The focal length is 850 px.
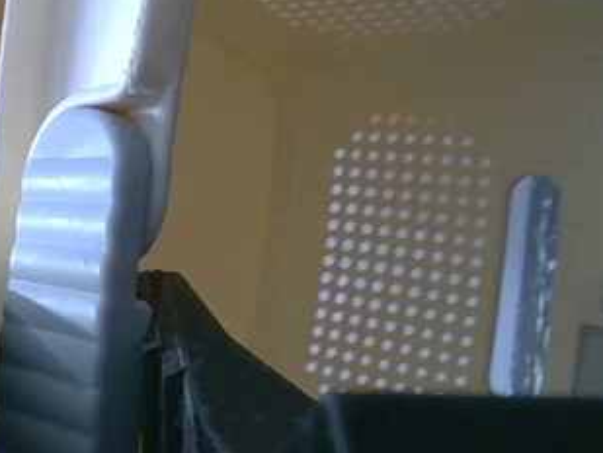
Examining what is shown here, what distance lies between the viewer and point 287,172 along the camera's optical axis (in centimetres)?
36.9

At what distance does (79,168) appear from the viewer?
106 mm

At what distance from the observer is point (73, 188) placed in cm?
10.6

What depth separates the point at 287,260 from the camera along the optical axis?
367 millimetres

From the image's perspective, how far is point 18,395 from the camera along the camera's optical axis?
0.351 feet

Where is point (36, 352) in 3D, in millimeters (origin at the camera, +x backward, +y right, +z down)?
(-106, -34, 16)

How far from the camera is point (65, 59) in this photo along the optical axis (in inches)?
4.50

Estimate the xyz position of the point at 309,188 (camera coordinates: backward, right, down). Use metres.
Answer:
(-0.369, 0.002, -0.016)

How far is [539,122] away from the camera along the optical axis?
1.184ft

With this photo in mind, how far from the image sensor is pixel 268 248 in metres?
0.37

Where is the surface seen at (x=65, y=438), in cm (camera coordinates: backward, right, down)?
(-10.2, -2.9, 2.6)

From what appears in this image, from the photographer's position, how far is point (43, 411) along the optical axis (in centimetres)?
10.4
